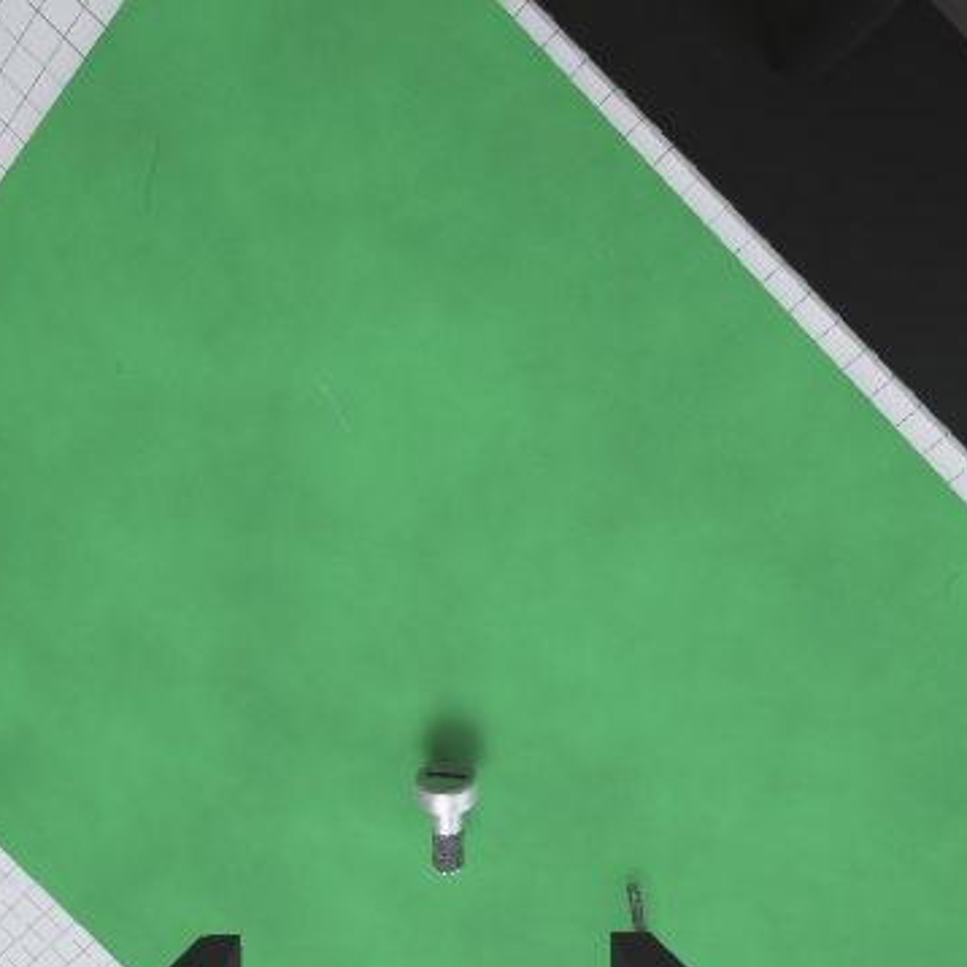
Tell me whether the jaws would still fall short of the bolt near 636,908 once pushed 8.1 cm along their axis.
Yes
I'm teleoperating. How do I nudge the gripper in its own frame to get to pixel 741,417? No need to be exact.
8 cm to the right, 8 cm up, 11 cm forward
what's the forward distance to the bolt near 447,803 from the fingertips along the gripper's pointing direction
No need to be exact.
13 cm
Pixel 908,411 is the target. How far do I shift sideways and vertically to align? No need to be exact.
12 cm to the right, 8 cm up
